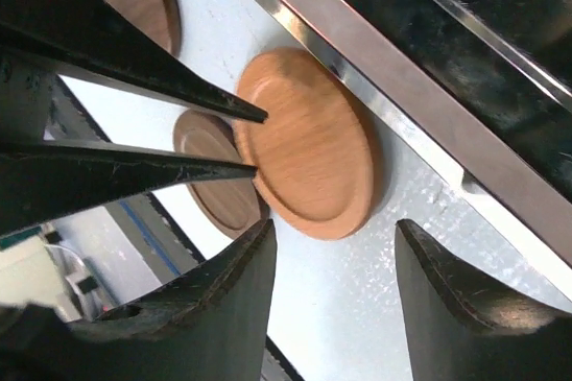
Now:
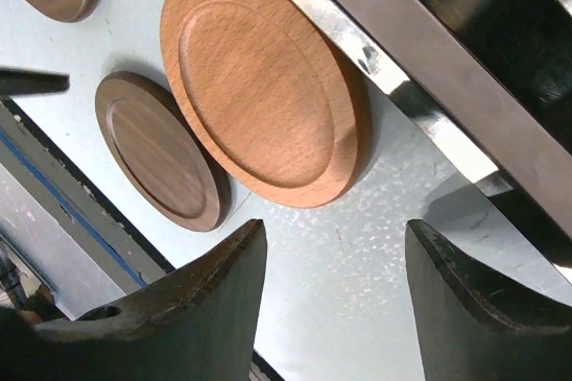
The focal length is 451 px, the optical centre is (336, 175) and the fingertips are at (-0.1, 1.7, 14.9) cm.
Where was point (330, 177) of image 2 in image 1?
[350, 211]
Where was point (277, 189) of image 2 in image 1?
[310, 224]
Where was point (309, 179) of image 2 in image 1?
[335, 214]
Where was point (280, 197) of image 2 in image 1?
[313, 231]
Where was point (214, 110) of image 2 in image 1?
[267, 156]
